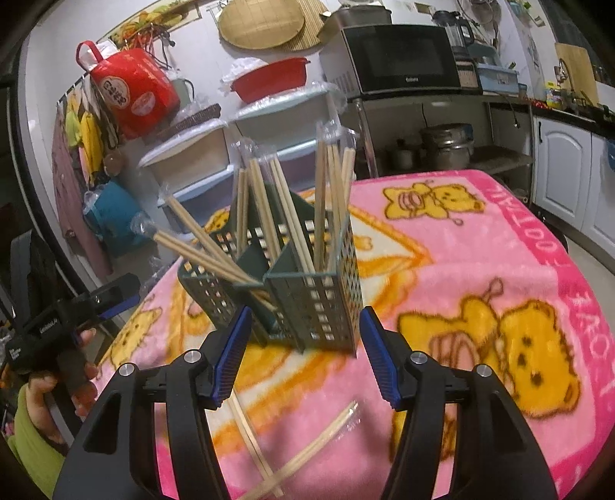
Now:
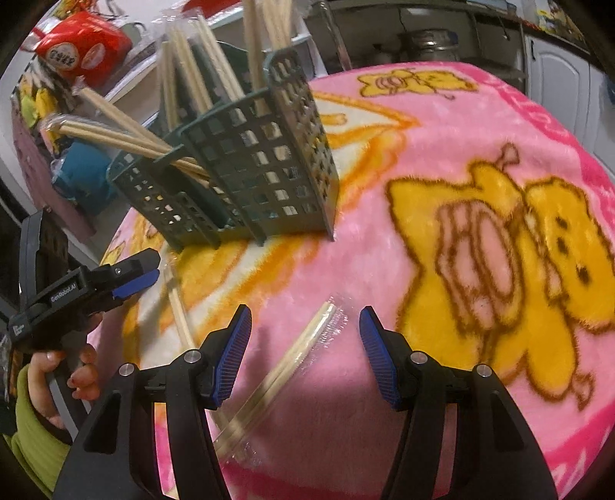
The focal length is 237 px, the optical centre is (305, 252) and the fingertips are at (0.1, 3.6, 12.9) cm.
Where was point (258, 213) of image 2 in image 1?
[305, 334]
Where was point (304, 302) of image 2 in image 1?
[334, 398]
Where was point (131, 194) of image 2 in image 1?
[198, 294]
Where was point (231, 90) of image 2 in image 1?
[301, 251]
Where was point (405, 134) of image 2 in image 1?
[417, 273]
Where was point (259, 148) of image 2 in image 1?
[315, 289]
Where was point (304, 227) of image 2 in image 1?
[337, 347]
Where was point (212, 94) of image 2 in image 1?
[278, 229]
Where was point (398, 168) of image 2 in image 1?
[408, 303]
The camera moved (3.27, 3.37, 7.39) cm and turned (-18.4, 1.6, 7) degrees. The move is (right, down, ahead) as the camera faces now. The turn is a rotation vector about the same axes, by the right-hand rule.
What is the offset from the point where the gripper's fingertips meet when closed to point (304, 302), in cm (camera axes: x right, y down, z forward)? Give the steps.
Match in image 1: (334, 398)
Lens distortion: too large to triangulate
Depth ≈ 14.3 cm
Right of the camera = (x - centre x) * depth / focal length = (304 - 305) * 14.3 / 237 = -0.1 cm
Down from the camera = (y - centre y) * depth / focal length = (302 - 252) * 14.3 / 237 = 3.0 cm
Offset = (right, down, depth) - fingertips = (-0.1, 3.0, 14.3) - (0.1, 3.6, 12.9) = (-0.2, -0.6, 1.4) cm
Would the fingertips close on that exact spot? maybe
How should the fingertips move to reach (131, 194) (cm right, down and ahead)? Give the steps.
Match in image 1: (198, 294)
Lens distortion: too large to triangulate
Depth ≈ 16.6 cm
Right of the camera ≈ -15.7 cm
Down from the camera ≈ -5.2 cm
Offset = (right, down, depth) - fingertips = (-15.7, -5.2, 16.6) - (0.1, 3.6, 12.9) = (-15.8, -8.8, 3.7) cm
Would the fingertips close on that exact spot? no
